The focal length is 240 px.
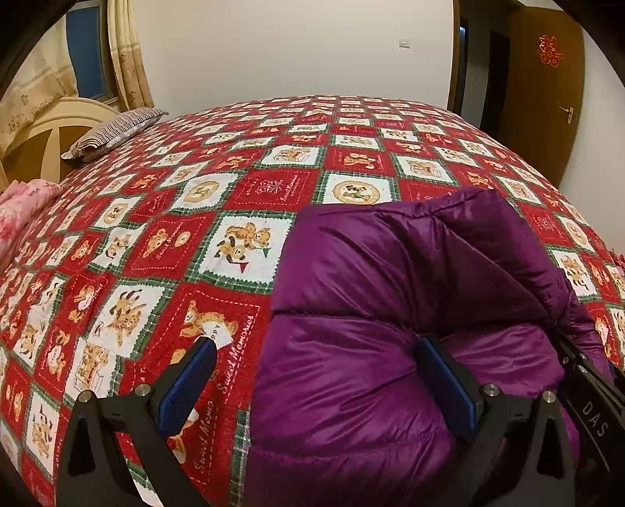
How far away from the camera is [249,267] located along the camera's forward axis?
0.185 m

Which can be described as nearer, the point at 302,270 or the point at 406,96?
the point at 302,270

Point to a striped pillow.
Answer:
(113,133)

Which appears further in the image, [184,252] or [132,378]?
[184,252]

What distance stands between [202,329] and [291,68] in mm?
1973

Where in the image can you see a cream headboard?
(47, 133)

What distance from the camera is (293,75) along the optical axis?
1.395m

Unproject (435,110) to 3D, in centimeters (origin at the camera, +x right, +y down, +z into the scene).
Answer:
(47.1, -61.9, 70.1)

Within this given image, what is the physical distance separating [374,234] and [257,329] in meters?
0.096

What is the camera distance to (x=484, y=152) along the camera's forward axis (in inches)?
15.46

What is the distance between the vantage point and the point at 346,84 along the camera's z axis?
1452mm

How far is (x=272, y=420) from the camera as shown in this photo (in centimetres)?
7.1

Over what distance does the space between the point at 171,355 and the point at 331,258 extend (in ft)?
0.408

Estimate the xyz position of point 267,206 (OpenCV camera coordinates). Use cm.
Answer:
(-4.8, -6.3, 23.6)

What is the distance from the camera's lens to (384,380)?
0.265 ft

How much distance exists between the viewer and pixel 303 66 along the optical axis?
4.399ft

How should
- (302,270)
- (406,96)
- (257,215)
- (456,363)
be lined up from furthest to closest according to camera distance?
1. (406,96)
2. (257,215)
3. (302,270)
4. (456,363)

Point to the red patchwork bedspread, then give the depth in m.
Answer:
(242, 187), 0.264 m

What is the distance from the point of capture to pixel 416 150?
1.170ft
